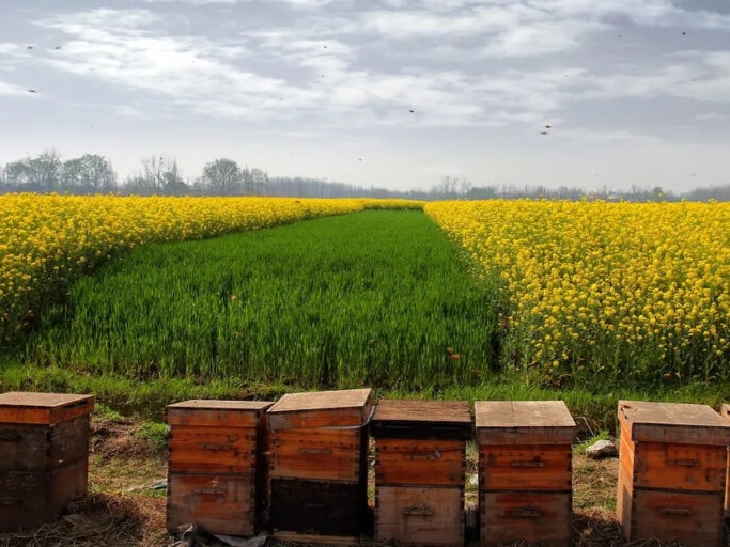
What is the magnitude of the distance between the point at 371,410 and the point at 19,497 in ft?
6.77

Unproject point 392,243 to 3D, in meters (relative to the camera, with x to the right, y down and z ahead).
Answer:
(0.72, -0.79, 19.69)

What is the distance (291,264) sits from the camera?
1400 centimetres

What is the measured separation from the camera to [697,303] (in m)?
8.54

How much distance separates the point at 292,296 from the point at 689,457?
6.95m

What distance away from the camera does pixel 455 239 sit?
827 inches

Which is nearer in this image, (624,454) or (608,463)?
(624,454)

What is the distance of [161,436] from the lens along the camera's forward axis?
6134 mm

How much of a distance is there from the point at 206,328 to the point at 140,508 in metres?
4.25

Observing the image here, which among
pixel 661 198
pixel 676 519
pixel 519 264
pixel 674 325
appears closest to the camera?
pixel 676 519

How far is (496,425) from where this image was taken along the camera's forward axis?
4.06 m

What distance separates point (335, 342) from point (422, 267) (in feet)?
19.7

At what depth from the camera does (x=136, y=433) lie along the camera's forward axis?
6.24 m

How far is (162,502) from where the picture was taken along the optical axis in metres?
4.77

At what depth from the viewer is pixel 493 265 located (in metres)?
12.3

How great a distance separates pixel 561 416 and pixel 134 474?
3123 mm

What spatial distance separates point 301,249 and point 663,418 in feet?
42.7

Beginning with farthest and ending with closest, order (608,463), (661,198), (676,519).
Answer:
(661,198)
(608,463)
(676,519)

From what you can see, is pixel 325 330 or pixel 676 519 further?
pixel 325 330

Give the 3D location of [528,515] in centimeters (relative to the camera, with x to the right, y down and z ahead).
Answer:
(89, 131, 412)

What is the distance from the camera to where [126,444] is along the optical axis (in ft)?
19.8

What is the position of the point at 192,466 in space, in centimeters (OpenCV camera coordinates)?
(-98, 109, 431)

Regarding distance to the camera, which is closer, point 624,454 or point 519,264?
point 624,454
